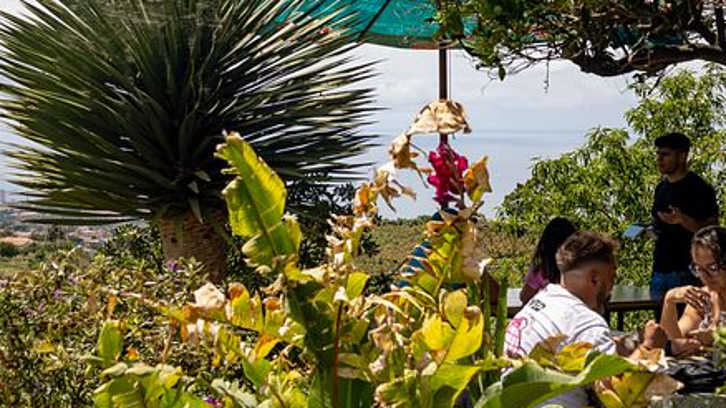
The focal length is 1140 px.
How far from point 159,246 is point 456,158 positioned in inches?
312

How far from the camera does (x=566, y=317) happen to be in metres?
3.56

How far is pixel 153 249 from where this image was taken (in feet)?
31.3

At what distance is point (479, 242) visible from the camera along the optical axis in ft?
6.18

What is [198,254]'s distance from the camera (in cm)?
883

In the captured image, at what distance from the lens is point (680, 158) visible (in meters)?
5.76

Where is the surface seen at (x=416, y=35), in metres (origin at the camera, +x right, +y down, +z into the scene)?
(0.34, -1.07, 7.19)

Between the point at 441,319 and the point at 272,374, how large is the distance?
600 mm

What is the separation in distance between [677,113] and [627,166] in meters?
0.61

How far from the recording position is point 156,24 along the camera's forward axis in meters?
9.48

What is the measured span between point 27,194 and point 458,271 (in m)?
8.05

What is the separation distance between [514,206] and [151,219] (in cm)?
283

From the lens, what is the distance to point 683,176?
5803 mm

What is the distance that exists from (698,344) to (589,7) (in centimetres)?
140

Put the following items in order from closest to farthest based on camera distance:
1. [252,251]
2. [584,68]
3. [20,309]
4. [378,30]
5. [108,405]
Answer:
[252,251], [108,405], [20,309], [584,68], [378,30]

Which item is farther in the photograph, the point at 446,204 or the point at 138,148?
the point at 138,148

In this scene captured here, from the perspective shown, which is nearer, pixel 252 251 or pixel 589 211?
pixel 252 251

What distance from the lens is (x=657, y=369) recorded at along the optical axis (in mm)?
1711

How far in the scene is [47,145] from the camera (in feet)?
30.5

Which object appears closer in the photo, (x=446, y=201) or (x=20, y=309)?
(x=446, y=201)

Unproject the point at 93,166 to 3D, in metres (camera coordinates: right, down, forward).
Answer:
(-2.17, -0.30, 9.12)

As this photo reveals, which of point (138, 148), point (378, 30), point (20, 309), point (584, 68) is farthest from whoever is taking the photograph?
point (138, 148)

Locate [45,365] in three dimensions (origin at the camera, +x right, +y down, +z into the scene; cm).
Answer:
(-88, 45, 314)
